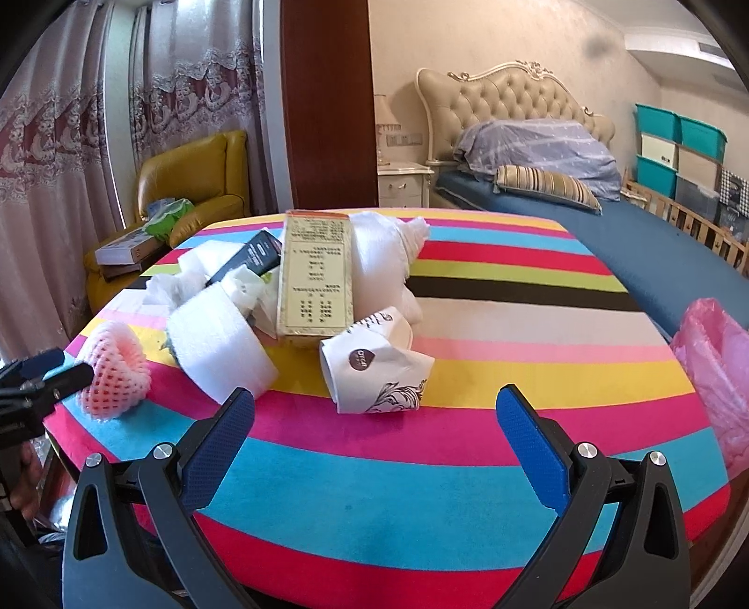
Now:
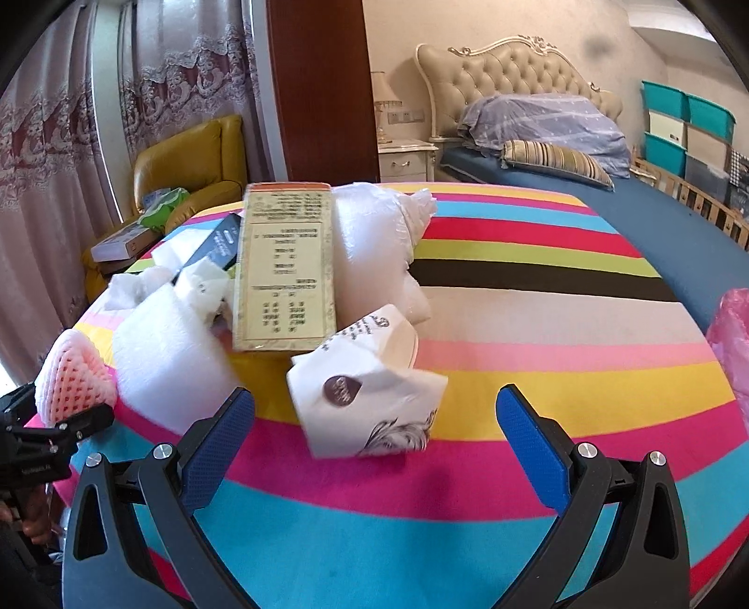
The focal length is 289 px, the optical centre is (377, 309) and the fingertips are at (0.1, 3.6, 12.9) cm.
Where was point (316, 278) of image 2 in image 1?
[340, 284]
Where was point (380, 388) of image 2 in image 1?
[387, 359]
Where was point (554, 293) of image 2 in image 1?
[529, 304]
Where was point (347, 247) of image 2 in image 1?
[361, 263]
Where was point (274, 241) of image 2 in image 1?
[308, 256]
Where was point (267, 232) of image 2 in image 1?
[303, 248]
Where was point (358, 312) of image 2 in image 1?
[369, 311]
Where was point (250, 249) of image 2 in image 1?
[290, 260]
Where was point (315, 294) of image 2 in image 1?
[339, 296]
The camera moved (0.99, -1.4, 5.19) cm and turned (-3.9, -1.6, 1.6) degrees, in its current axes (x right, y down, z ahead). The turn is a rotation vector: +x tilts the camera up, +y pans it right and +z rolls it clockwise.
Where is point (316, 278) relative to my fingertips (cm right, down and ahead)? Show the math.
Match in image 1: (340, 284)
Lens distortion: small
Without the rotation = (340, 284) rotated by (3.9, 1.6, -1.6) degrees = (347, 265)
Shift in x = 347 - 316 = 31 px
Pixels from centre = 347 - 377 = -30 px
Depth = (focal length * move right - pixels from centre * move ahead) / shift = (289 * 0.99 - (-30) * 5.19) / 31 = (286.11 - (-155.7)) / 31 = 441.81 / 31 = 14.3 cm
Right of the camera = (x - centre x) * depth / focal length = (316 - 377) * 14.3 / 289 = -3.0 cm
Down from the camera = (y - centre y) * depth / focal length = (278 - 309) * 14.3 / 289 = -1.5 cm
Offset = (right, down, depth) - fingertips = (-3.0, -1.5, 14.3) - (0.1, 3.6, 12.9) = (-3.1, -5.1, 1.4) cm
Would the fingertips close on that exact spot? no
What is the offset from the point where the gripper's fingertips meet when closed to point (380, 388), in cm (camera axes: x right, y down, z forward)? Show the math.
Match in image 1: (387, 359)
Lens distortion: small
Without the rotation = (387, 359) rotated by (3.9, 1.6, -1.6) degrees = (396, 339)
Shift in y = 339 - 388 = -49 px
Pixels from centre = 339 - 309 = 30 px
Depth = (focal length * move down - pixels from centre * move ahead) / shift = (289 * (-1.4) - 30 * 5.19) / (-49) = (-404.6 - 155.7) / (-49) = -560.3 / (-49) = 11.4 cm
Right of the camera = (x - centre x) * depth / focal length = (380 - 377) * 11.4 / 289 = 0.1 cm
Down from the camera = (y - centre y) * depth / focal length = (388 - 309) * 11.4 / 289 = 3.1 cm
Offset = (right, down, depth) - fingertips = (0.1, 3.1, 11.4) - (0.1, 3.6, 12.9) = (0.0, -0.5, -1.5) cm
Would the fingertips close on that exact spot? yes
